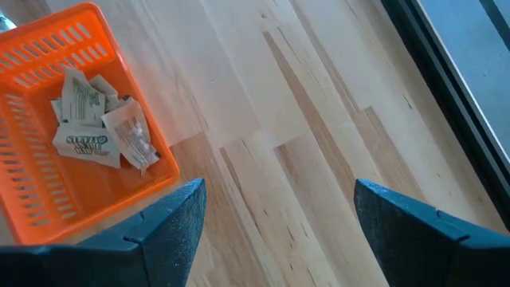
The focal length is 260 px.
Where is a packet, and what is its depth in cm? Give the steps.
Position in the image: (82, 142)
Opposite edges: (54, 135), (119, 150)
Size in the image = √((119 − 54)² + (150 − 135)²) = 67 px
Real size ≈ 5.8 cm
Depth = focal length × real size / size in the image = 260 × 5.8 / 67 = 22.5 cm
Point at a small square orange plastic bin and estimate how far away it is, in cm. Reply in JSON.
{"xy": [62, 192], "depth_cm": 21.3}
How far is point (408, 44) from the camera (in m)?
0.28
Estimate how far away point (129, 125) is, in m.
0.22
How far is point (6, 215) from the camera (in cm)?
16.7
